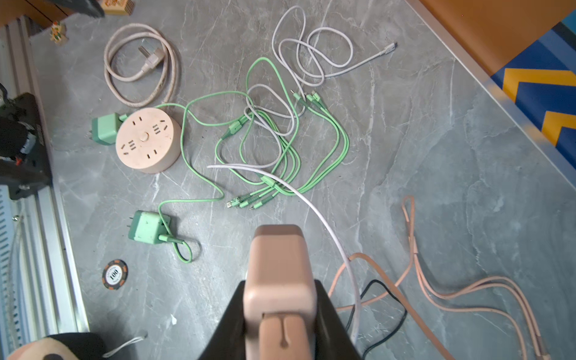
the point at (408, 148) camera range (metres)	0.323
farther item, the pink plug at (278, 265) vs the point at (407, 54)	point at (407, 54)
the point at (332, 119) distance to camera (metres)	0.333
the point at (452, 341) camera depth (metres)	0.270
the point at (219, 129) observed depth (metres)	0.350
the point at (195, 183) distance from viewpoint (metres)	0.334
